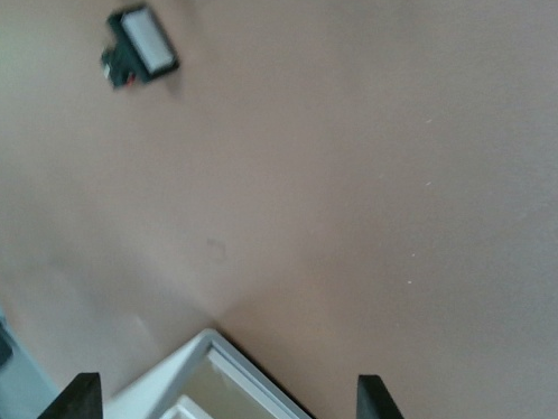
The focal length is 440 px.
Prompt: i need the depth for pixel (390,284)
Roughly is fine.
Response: 35cm

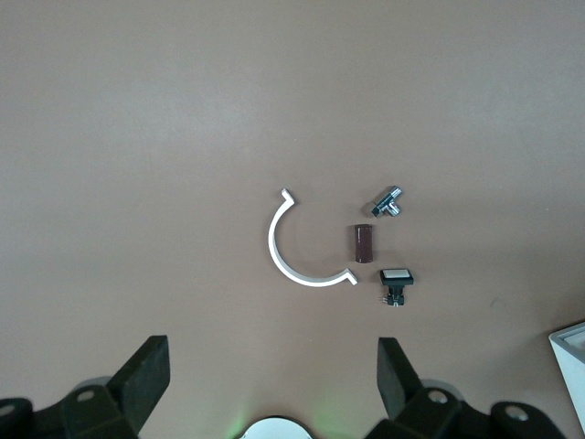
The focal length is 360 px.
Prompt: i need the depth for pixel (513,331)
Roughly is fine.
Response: 62cm

